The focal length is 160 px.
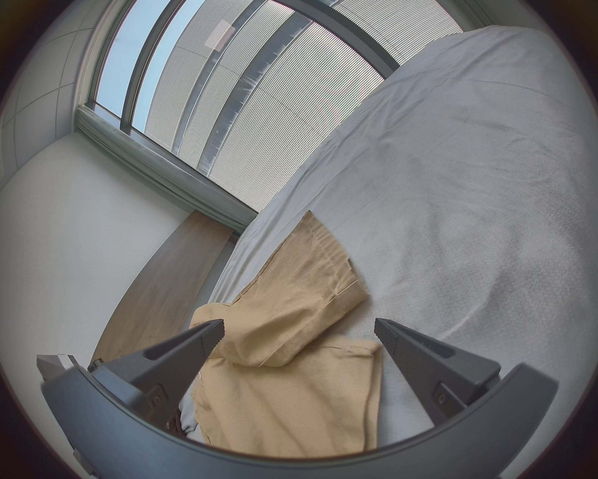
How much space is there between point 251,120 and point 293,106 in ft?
0.934

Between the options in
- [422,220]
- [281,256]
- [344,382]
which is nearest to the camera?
[344,382]

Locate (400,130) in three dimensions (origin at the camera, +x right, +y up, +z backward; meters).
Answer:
(0.167, 0.180, -0.206)

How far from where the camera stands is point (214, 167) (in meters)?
1.085

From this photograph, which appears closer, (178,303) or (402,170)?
(402,170)

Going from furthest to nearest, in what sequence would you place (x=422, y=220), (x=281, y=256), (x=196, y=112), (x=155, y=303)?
(x=196, y=112), (x=155, y=303), (x=281, y=256), (x=422, y=220)

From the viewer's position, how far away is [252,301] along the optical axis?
0.984ft

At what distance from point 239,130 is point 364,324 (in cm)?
120.3

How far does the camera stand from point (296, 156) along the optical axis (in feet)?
3.334

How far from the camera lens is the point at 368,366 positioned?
8.5 cm

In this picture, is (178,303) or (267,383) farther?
(178,303)

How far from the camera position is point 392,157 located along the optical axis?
18.9 cm

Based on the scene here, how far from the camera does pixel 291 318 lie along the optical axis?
0.151m

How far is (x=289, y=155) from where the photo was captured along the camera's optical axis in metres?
1.011

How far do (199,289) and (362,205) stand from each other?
1.086 m

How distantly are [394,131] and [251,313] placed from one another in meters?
0.378

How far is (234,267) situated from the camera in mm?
737

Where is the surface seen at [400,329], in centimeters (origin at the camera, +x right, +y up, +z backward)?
(5.1, -4.5, -6.6)

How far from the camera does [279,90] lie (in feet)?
2.419

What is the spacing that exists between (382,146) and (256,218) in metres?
1.072

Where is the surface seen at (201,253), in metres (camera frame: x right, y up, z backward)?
(-0.704, -0.100, -1.067)

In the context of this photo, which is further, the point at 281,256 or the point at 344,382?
the point at 281,256

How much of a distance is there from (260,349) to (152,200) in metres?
1.594
